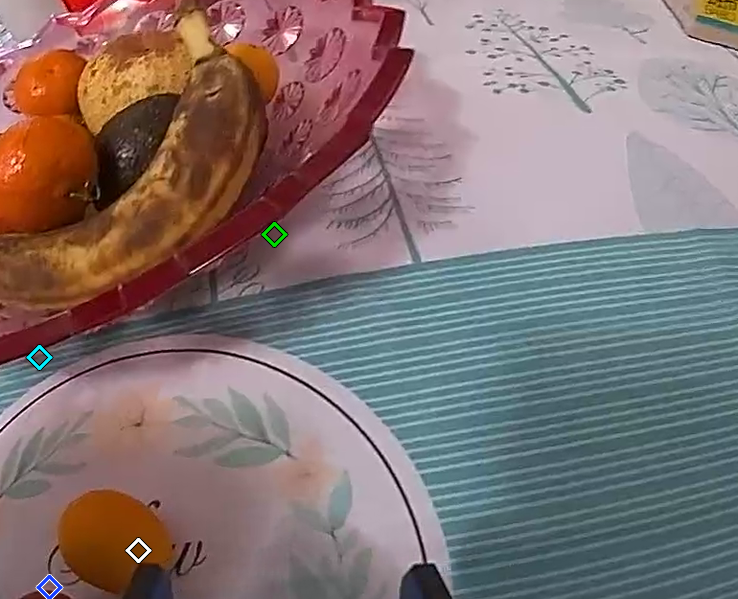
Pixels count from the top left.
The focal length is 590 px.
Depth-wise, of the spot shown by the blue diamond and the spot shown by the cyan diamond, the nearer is the spot shown by the blue diamond.
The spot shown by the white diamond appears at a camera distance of 5.7 in.
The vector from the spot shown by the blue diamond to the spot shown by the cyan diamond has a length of 4.0 in.
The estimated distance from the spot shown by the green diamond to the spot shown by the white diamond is 5.7 in.
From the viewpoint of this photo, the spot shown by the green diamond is 9.7 in away.
